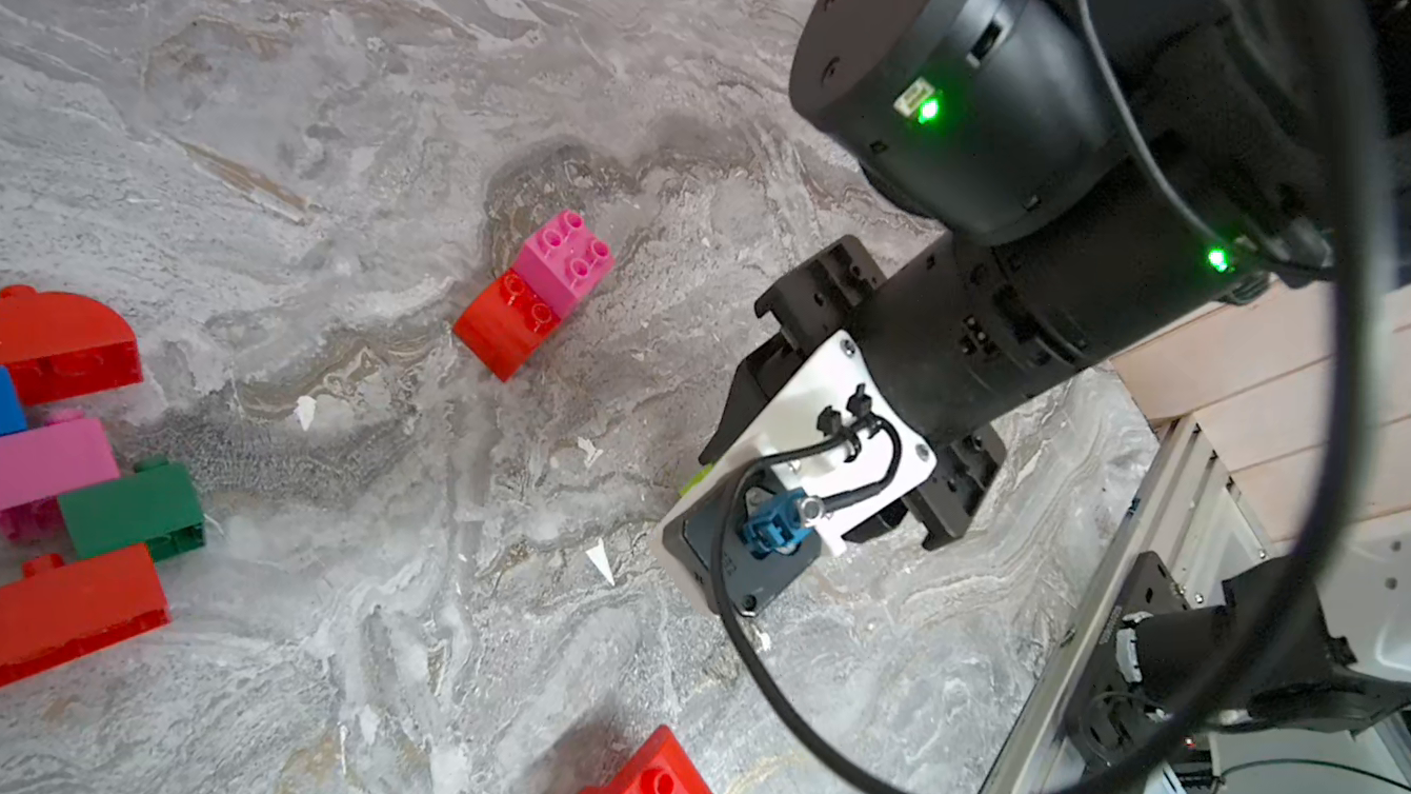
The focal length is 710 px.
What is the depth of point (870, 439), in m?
0.226
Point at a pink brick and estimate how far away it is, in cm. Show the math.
Position in the image: (561, 261)
Edge pixels: (534, 291), (593, 233)
Span in pixels = √((593 - 534)² + (291 - 233)²) = 83 px
Actual span ≈ 3.6 cm
Distance = focal length × actual span / span in pixels = 710 × 3.6 / 83 = 30.8 cm
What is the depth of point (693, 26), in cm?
46.8
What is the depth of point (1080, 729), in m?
0.435
